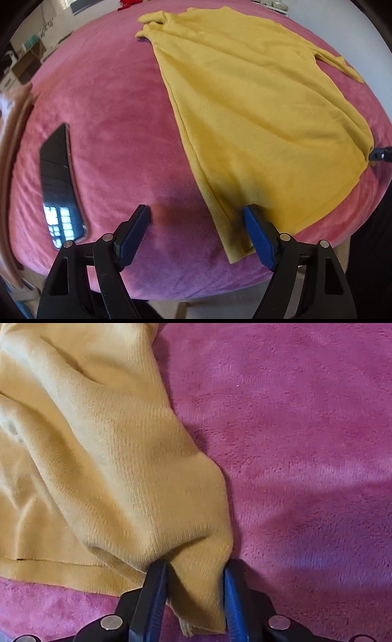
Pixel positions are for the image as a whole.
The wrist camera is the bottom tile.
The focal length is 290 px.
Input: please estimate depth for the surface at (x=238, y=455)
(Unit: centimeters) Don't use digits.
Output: Twelve centimetres.
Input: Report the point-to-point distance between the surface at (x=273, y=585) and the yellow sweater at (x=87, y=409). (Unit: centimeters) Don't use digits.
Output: Eleven centimetres.
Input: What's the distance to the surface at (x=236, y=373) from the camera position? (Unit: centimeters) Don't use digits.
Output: Twelve centimetres.
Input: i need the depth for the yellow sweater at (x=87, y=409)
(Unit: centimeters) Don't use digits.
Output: Twelve centimetres.
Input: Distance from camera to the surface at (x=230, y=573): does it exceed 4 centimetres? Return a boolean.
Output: True
